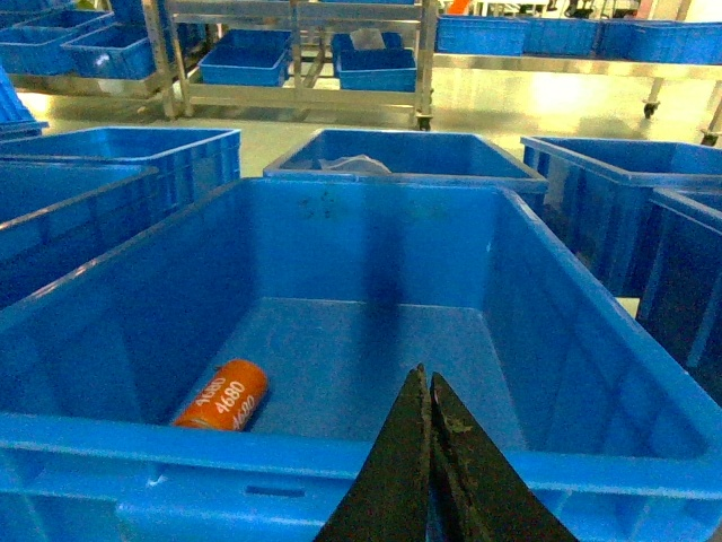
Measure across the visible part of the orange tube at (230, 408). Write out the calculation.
True size ≈ 4.3 cm
Endpoints: (205, 386), (246, 421)
Size in the image = √((246 - 205)² + (421 - 386)²) = 54 px
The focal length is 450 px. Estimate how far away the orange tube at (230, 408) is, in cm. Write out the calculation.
Distance = focal length · true size / size in the image = 450 · 4.3 / 54 = 35.8 cm
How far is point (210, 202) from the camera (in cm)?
43.9
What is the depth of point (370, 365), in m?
0.470
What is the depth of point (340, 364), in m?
0.470
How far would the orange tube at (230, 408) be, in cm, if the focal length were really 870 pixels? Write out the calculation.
Distance = focal length · true size / size in the image = 870 · 4.3 / 54 = 69.3 cm
